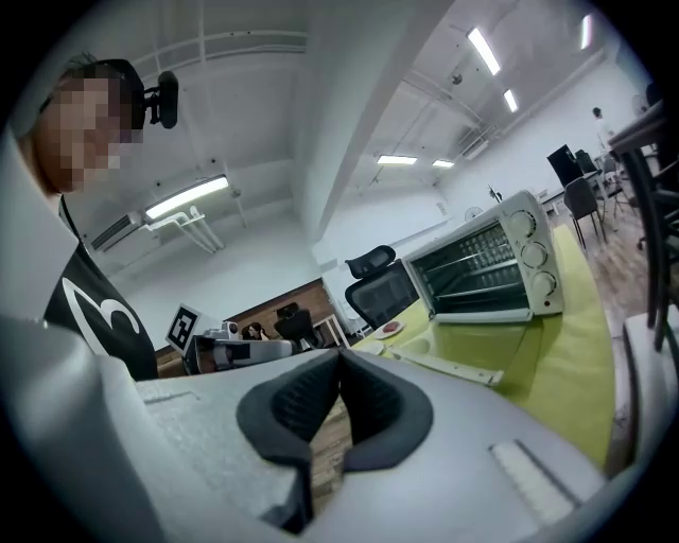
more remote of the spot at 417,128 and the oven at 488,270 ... The spot at 417,128
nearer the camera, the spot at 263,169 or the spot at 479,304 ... The spot at 479,304
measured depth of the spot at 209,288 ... 2.60 metres
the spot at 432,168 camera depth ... 4.26 metres
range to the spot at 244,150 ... 1.83 metres
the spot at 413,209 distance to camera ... 4.44 metres
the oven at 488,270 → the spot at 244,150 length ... 3.00 metres
